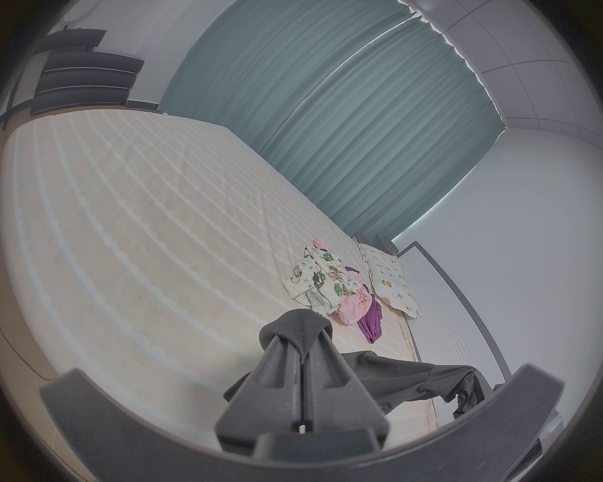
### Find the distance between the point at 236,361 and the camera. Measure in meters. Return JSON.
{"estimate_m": 0.23}

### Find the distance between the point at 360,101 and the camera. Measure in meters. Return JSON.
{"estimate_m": 1.16}

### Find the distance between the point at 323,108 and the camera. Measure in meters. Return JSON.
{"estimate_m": 1.24}

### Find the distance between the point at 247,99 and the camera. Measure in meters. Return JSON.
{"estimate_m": 1.26}

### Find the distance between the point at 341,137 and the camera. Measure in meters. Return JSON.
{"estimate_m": 1.35}

